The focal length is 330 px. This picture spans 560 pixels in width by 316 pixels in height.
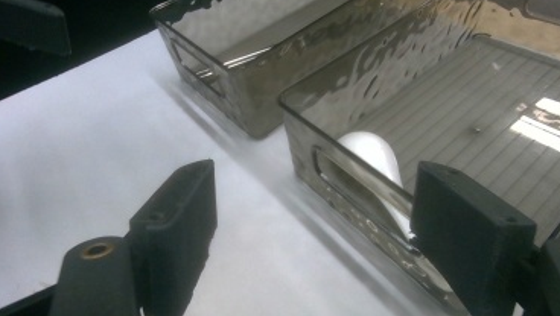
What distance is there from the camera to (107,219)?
0.261 meters

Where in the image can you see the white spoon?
(376, 166)

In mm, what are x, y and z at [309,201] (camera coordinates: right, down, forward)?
(22, 32, 243)

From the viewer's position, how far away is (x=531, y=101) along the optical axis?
0.270m

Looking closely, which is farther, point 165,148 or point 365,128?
point 165,148

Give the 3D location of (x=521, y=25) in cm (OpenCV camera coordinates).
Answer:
(22.6, -12.5, 30.5)

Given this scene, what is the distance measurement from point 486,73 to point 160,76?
0.334 meters

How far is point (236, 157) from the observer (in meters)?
0.283

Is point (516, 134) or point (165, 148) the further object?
point (165, 148)

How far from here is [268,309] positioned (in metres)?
0.199

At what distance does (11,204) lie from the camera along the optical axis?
28.6 centimetres

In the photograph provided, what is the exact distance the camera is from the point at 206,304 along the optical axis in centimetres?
20.7

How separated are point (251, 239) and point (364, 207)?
0.082m

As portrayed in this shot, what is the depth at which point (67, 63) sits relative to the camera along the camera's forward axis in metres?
0.436

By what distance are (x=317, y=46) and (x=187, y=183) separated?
8.60 inches

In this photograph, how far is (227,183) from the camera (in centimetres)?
26.7

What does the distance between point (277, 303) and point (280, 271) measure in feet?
0.065

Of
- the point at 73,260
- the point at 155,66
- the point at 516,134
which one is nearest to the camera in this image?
the point at 73,260
